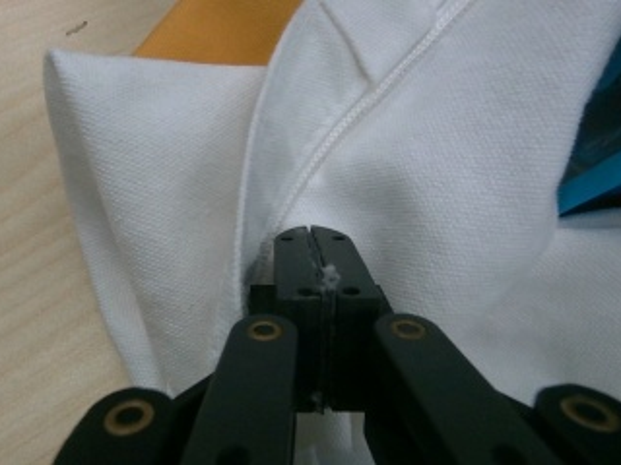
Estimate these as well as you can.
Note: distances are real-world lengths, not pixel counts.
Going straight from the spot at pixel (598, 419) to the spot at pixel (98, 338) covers 0.11 meters.
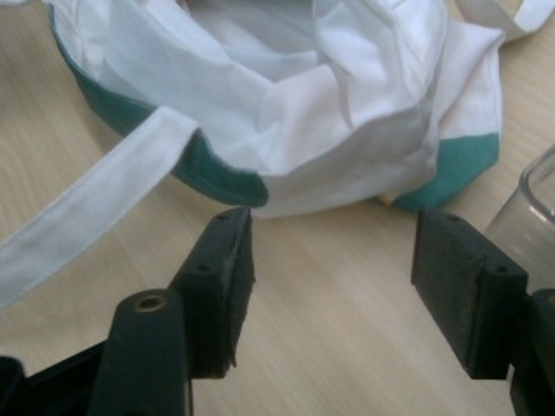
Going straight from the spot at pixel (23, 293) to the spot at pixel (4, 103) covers 0.20 meters.
